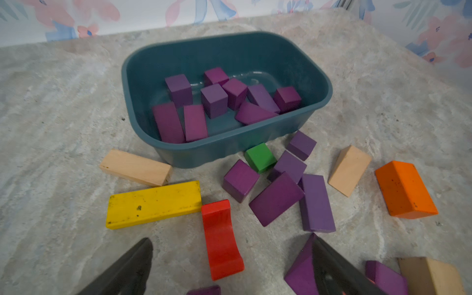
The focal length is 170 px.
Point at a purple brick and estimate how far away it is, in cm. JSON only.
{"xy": [282, 194], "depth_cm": 17.1}
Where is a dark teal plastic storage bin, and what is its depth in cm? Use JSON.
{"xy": [258, 56], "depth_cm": 28.6}
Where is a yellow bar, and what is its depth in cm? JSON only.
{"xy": [150, 205], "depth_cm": 16.5}
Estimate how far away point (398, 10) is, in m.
0.473
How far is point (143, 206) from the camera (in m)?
0.164
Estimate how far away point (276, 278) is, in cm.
15.9
